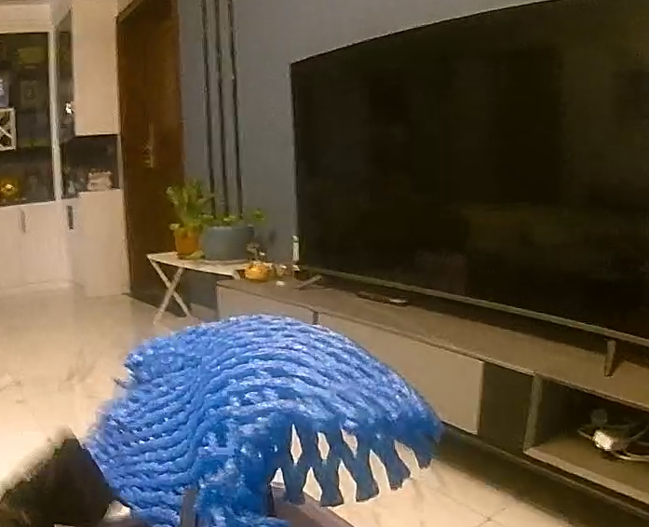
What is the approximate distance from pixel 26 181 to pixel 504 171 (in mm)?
4232

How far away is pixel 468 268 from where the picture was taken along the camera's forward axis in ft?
5.450

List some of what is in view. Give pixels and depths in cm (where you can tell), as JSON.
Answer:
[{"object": "low bench", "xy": [559, 402], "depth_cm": 124.1}, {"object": "blue foam net", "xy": [261, 402]}]

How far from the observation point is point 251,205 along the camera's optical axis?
2.867m

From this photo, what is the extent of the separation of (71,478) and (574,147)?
56.41 inches

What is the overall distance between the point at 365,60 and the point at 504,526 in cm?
148.4

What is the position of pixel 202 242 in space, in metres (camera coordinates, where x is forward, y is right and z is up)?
(2.630, -0.559, 0.103)

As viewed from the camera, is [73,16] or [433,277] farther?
[73,16]

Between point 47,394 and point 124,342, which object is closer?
point 47,394

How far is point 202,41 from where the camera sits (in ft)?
10.171

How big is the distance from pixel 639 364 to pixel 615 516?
1.278ft

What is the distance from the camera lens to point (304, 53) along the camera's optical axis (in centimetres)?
239.0

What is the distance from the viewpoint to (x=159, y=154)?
3829mm

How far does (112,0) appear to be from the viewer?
13.590ft

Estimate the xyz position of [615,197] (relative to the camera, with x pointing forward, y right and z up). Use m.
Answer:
(1.265, 0.702, 0.183)

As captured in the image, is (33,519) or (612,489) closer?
(33,519)

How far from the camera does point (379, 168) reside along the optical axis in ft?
6.262

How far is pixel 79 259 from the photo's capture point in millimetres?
4397
